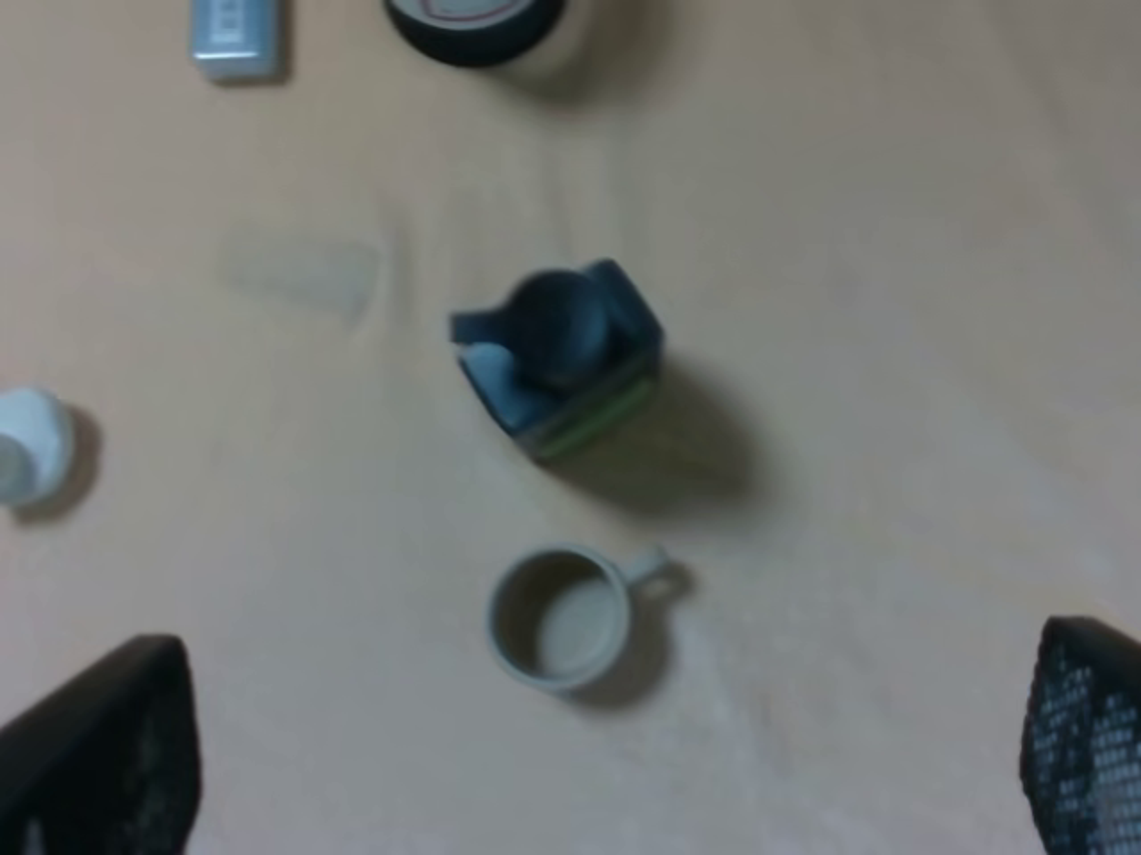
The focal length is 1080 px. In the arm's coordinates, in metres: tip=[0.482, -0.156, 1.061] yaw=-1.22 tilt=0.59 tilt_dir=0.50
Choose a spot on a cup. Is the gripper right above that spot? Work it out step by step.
Cup: at (562, 617)
Spot straight below the gripper: (629, 647)
Error right in the image ≈ -0.027 m
Error up in the image ≈ 0.012 m
Image right, in the arm's axes = (cos(yaw), sin(yaw)) = (cos(-1.22), sin(-1.22)) = (0.344, -0.939)
Image up, in the arm's axes = (-sin(yaw), cos(yaw)) = (0.939, 0.344)
Move = error right × image right + error up × image up = -0.027 × (0.344, -0.939) + 0.012 × (0.939, 0.344) = (0.002, 0.029) m
New position = tip + move = (0.482, -0.156) + (0.002, 0.029) = (0.484, -0.127) m
Distance to move = √(0.002² + 0.029²) = 0.029 m
Lined up (within 0.02 m)? 0.029 ≥ 0.02, so no
